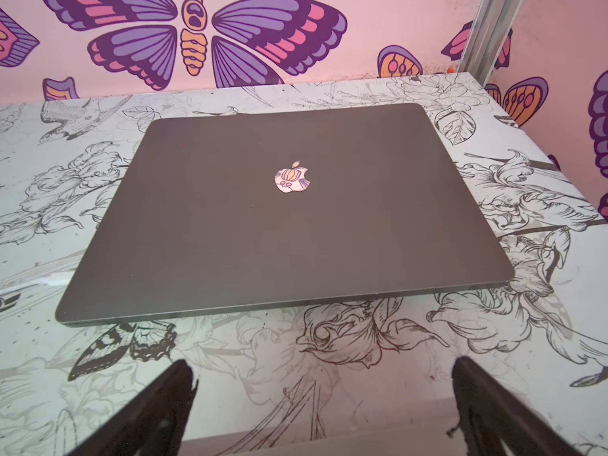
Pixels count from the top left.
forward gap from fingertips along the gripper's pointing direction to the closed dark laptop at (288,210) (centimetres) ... 13.6
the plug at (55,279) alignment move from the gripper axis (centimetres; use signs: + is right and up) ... (-19.7, -3.5)
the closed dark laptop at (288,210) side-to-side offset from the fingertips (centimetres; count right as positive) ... -2.8
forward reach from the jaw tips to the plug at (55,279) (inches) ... 3.7
